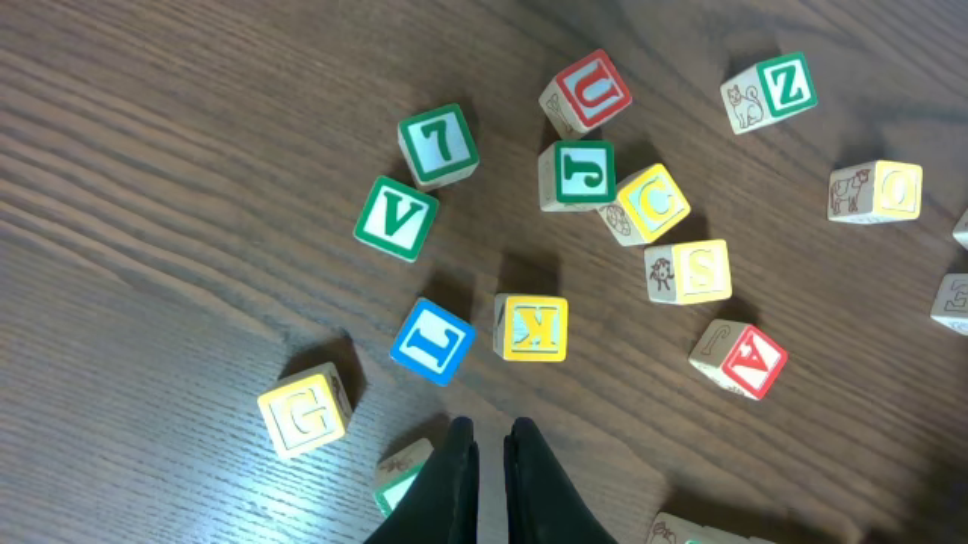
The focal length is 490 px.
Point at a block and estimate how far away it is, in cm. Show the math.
Location: (586, 95)
Edge pixels: (549, 118), (618, 75)
Span in the image = sqrt((618 - 549)^2 + (118 - 75)^2) = 81 px
Physical span: about 3.9 cm
Depth = focal length * physical span / span in the image = 490 * 3.9 / 81 = 23.6 cm
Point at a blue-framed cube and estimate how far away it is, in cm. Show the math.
Location: (434, 339)
Edge pixels: (416, 373), (449, 313)
Span in the image = sqrt((449 - 416)^2 + (373 - 313)^2) = 68 px
Physical span: about 3.0 cm
Depth = focal length * physical span / span in the image = 490 * 3.0 / 68 = 21.6 cm
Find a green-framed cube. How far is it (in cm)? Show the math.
Location: (439, 148)
Edge pixels: (425, 112), (450, 182)
Span in the image = sqrt((450 - 425)^2 + (182 - 112)^2) = 74 px
Physical span: about 3.3 cm
Depth = focal length * physical span / span in the image = 490 * 3.3 / 74 = 21.9 cm
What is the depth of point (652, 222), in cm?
24.0
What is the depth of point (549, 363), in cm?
26.2
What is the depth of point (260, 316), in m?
0.239
